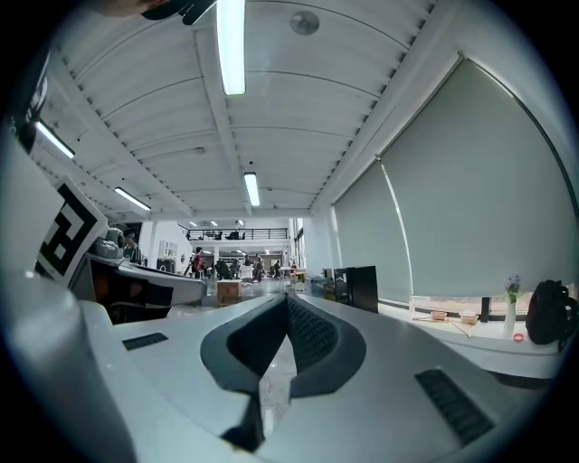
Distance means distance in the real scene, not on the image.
[request] Distance between pixel x=172, y=193 and pixel x=366, y=224 please
[reply] 4.10 m.
[request] Distance between pixel x=280, y=248 and pixel x=213, y=162 please
[reply] 3.93 m.
[request] Distance between pixel x=291, y=208 and pixel x=220, y=262 please
[reply] 2.65 m.
[request] camera distance: pixel x=220, y=262 less than pixel x=280, y=248? Return a boolean.
[reply] True
[request] Pixel x=172, y=193 vs pixel x=366, y=224, which is nearer the lens?
[reply] Pixel x=366, y=224.
[request] Give me the depth of pixel x=282, y=168.
[reply] 2.40 m.
